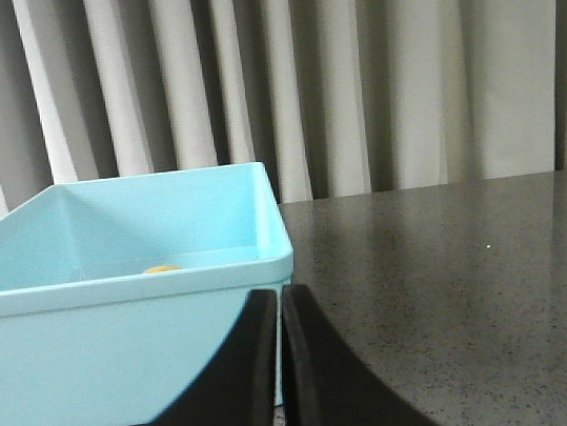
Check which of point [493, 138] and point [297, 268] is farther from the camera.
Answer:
Point [493, 138].
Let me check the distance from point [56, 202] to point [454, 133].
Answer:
57.7 cm.
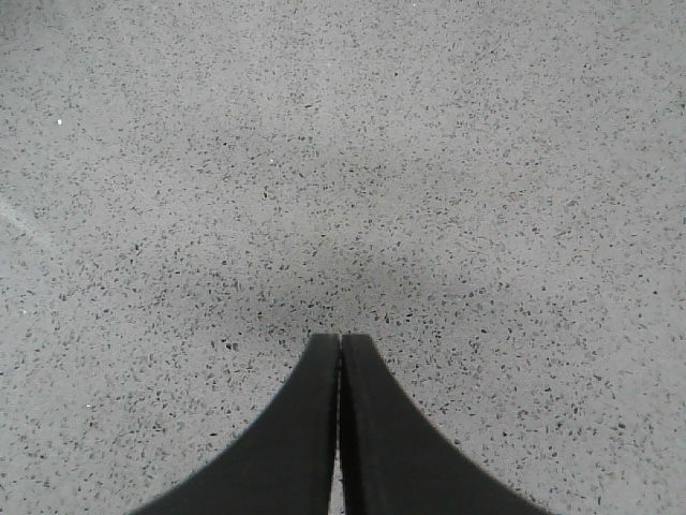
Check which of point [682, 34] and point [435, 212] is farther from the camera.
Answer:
Point [682, 34].
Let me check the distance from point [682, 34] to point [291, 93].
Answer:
26.9 cm.
